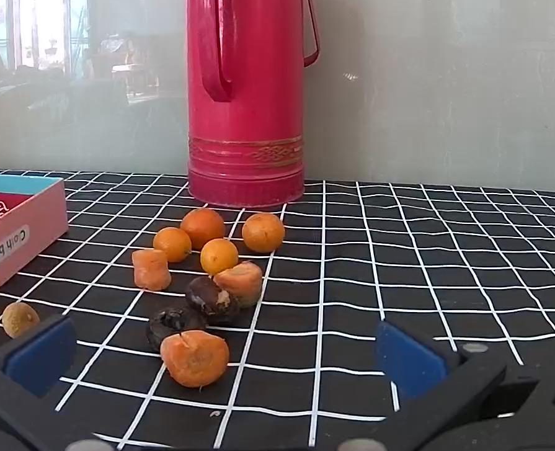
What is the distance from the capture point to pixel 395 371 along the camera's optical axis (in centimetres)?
11.6

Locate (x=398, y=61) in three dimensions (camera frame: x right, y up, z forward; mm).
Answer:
(170, 223, 593)

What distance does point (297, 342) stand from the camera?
28.9cm

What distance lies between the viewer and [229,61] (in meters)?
0.47

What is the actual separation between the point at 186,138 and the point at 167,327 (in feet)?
1.42

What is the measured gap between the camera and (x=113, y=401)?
0.23 metres

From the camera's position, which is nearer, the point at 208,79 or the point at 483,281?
the point at 483,281

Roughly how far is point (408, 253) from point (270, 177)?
18.6 centimetres

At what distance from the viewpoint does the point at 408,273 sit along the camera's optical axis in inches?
15.13

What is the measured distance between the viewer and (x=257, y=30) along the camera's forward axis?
0.46 m

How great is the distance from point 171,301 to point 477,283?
250mm

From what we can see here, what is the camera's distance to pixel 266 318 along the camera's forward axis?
12.42 inches

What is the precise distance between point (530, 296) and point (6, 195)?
51.9cm

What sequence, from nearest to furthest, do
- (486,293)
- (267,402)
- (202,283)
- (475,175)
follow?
(267,402), (202,283), (486,293), (475,175)

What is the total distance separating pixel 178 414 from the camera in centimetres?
22.3

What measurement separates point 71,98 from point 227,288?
494mm

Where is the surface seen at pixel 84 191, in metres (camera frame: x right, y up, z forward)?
(-0.253, 0.044, 0.568)

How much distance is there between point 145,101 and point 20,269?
1.181 feet

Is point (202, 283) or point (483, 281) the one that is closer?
point (202, 283)

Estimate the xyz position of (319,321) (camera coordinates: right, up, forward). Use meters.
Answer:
(0.029, -0.066, 0.314)

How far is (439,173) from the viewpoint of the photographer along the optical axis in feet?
2.10

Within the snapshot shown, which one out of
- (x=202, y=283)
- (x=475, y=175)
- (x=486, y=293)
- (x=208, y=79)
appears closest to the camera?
(x=202, y=283)

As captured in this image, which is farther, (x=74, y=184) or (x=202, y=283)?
(x=74, y=184)
